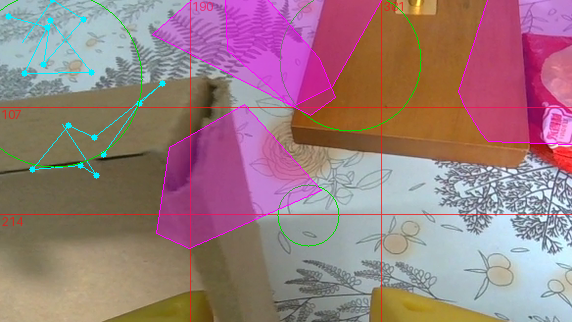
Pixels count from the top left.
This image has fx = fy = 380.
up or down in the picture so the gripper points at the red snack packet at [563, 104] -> up
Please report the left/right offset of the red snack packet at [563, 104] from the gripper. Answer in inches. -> 5.3 right
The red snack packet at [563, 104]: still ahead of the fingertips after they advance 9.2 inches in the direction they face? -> No.
